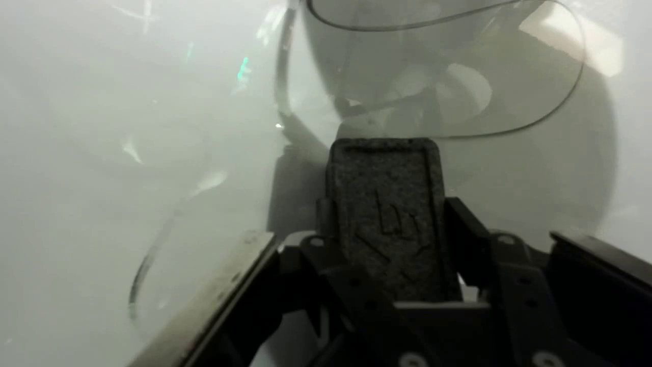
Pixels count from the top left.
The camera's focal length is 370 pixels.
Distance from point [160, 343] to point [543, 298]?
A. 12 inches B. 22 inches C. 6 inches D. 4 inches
D
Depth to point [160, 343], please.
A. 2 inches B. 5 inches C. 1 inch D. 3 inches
D
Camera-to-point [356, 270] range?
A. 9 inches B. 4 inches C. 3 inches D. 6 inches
B
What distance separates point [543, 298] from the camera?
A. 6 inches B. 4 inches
B
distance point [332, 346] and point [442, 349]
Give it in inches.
1 inch.
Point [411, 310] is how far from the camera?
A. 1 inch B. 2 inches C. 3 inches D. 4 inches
D
